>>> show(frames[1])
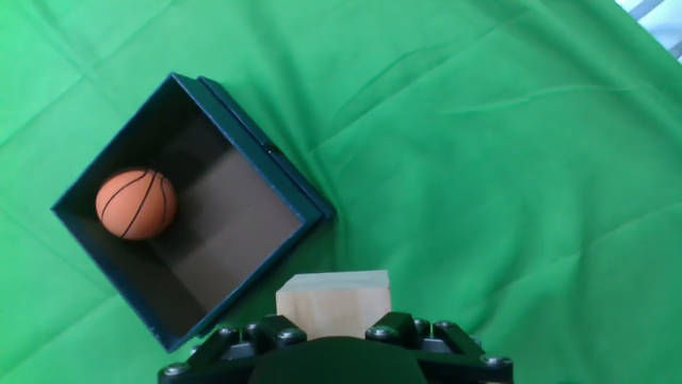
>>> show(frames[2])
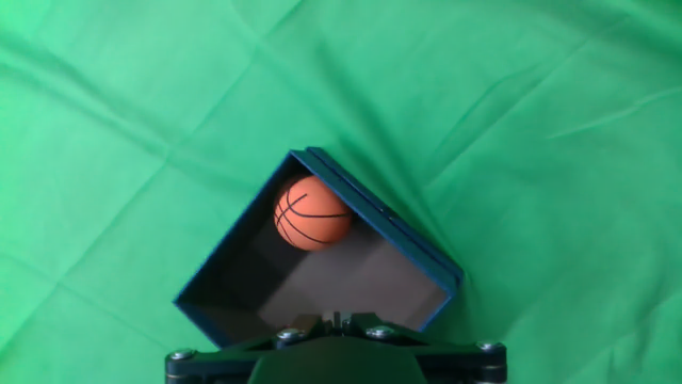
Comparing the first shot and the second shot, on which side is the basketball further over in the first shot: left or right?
left
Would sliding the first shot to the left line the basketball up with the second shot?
no
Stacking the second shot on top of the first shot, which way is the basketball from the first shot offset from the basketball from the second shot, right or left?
left
